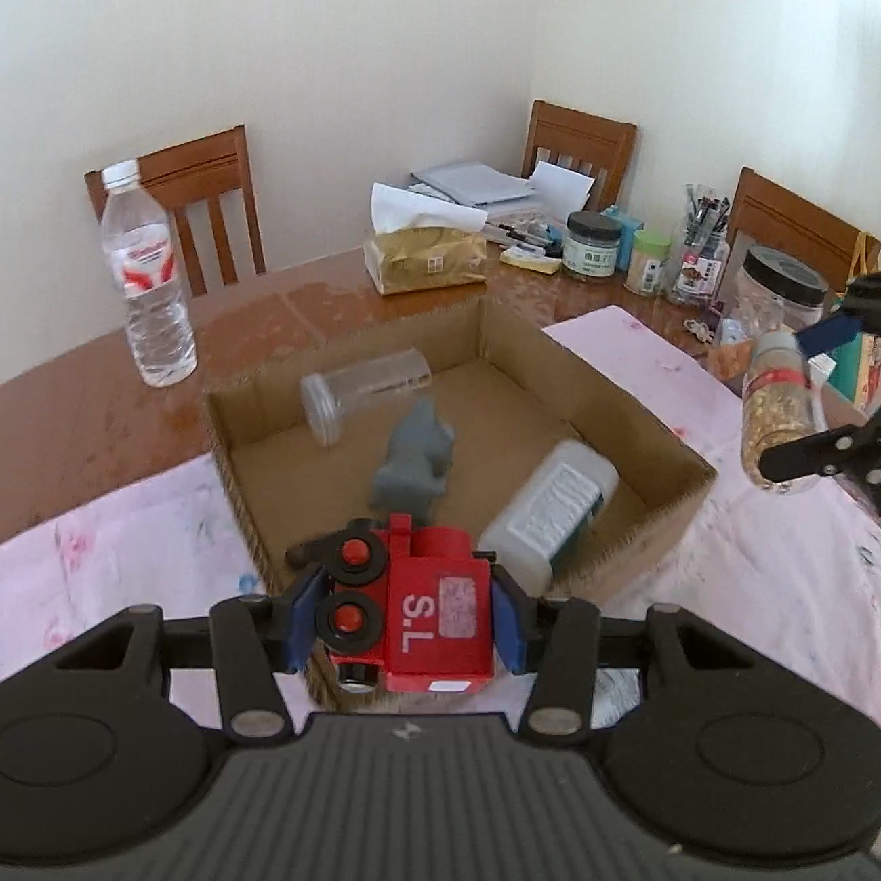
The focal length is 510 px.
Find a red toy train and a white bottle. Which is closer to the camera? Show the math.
Red toy train: at (436, 610), depth ≈ 13.0 cm
White bottle: at (551, 516), depth ≈ 24.4 cm
Compare the depths: 13.0 < 24.4
Closer to the camera: red toy train
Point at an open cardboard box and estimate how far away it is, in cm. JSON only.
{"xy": [636, 434], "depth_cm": 31.1}
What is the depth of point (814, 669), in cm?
23.3
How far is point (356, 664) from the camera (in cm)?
12.8
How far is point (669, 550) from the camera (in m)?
0.299
